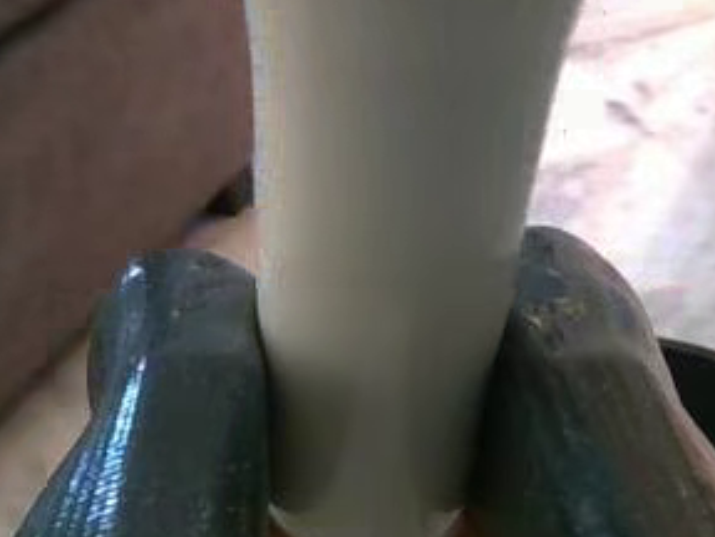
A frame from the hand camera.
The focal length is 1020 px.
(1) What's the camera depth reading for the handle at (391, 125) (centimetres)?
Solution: 6.5
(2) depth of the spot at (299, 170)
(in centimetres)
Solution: 7.0
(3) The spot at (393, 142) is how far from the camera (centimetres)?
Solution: 6.6
